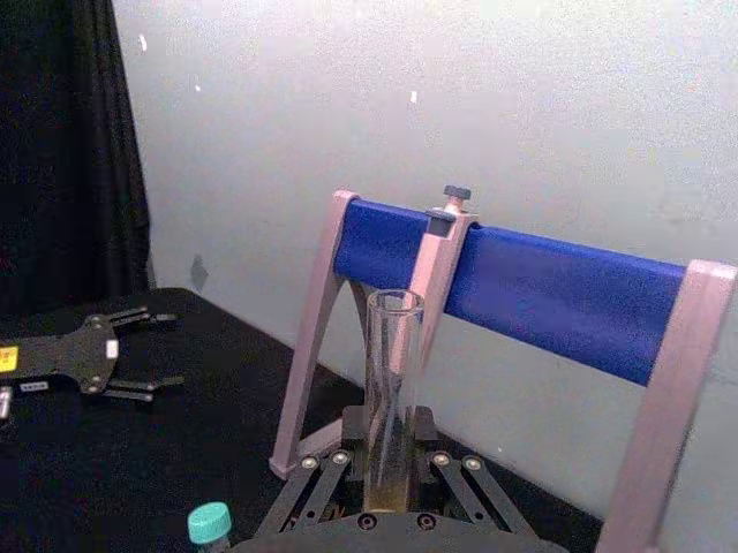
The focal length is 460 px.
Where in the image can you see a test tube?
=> (389, 391)
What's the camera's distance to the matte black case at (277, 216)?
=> I don't see any matte black case in this image.
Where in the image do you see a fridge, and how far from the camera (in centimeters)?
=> I don't see the fridge anywhere in the frame.
